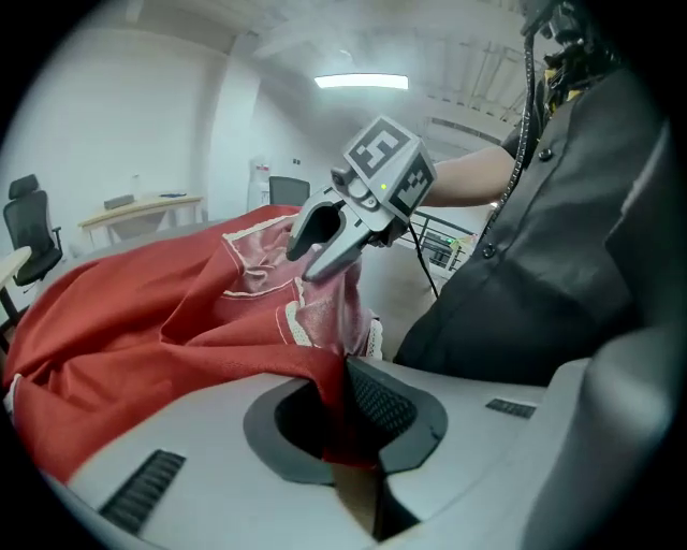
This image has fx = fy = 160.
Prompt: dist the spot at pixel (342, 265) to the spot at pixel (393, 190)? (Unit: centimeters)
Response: Roughly 9.2 centimeters.

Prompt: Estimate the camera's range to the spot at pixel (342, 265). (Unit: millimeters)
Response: 179 millimeters from the camera.

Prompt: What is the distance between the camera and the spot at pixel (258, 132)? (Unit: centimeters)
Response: 188.9 centimeters or so.

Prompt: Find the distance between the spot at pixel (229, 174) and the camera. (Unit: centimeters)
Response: 175.7 centimeters, roughly.

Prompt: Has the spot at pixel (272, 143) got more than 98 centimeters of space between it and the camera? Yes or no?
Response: Yes

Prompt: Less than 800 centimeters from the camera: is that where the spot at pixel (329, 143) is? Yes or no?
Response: Yes

